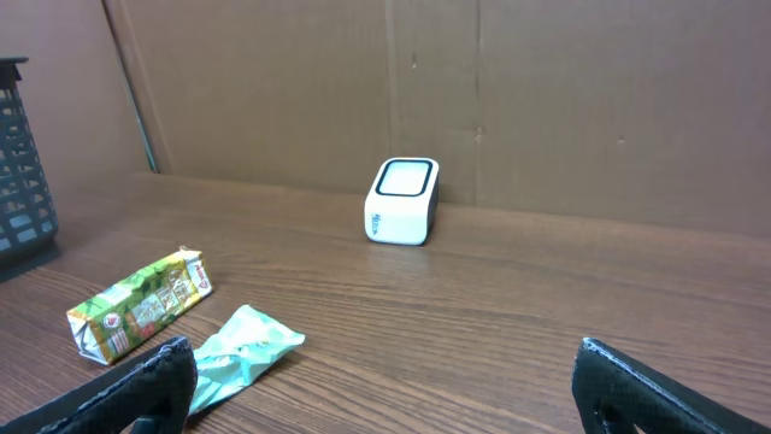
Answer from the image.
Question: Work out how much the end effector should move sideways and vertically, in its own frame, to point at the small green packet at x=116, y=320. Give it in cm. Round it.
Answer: 25 cm to the left; 17 cm down

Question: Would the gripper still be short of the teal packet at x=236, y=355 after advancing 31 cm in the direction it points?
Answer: No

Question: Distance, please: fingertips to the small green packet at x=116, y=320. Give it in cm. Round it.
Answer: 37 cm

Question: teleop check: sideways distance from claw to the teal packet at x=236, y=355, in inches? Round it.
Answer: 5 in to the left

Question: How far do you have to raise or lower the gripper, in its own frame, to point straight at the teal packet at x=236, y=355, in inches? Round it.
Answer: 7 in down

